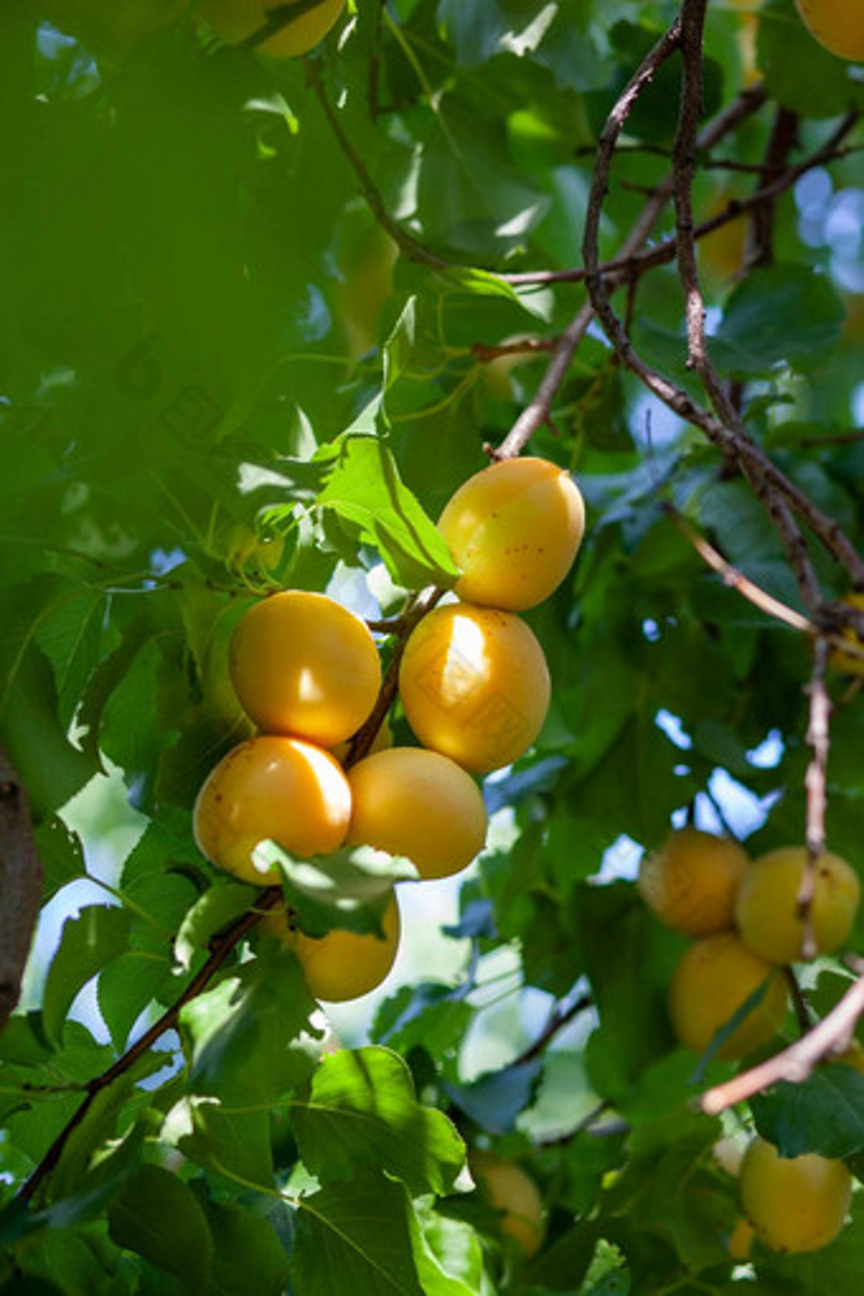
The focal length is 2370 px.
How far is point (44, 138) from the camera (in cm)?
56.8
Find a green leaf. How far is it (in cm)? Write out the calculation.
Position in the image: (374, 1124)
Endpoints: (311, 1091), (461, 1167)
Size in pixels = √((461 - 311)² + (1167 - 1091)²) = 168 px
Real size ≈ 4.3 cm
Distance from the camera = focal length · real size / size in pixels = 2370 · 4.3 / 168 = 60.7 cm
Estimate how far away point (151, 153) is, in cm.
55.0
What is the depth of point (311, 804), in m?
0.580
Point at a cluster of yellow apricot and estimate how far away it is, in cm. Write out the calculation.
Position in the image: (438, 697)
Endpoints: (265, 931), (555, 468)
Size in pixels = √((555 - 265)² + (931 - 468)²) = 546 px
Real size ≈ 13.9 cm
Distance from the camera = focal length · real size / size in pixels = 2370 · 13.9 / 546 = 60.3 cm
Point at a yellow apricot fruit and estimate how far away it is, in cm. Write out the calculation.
Position in the image: (473, 684)
Endpoints: (451, 603), (499, 768)
Size in pixels = √((499 - 451)² + (768 - 603)²) = 172 px
Real size ≈ 4.5 cm
Distance from the camera = focal length · real size / size in pixels = 2370 · 4.5 / 172 = 62.0 cm
